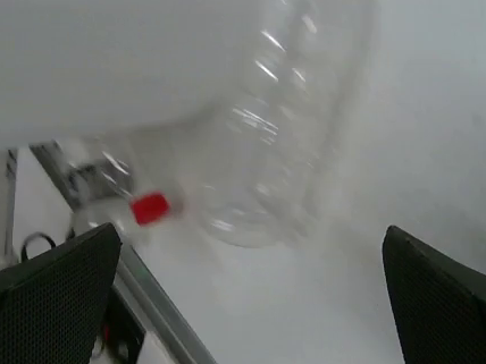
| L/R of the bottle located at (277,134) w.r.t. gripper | right |
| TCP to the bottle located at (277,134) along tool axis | 134mm |
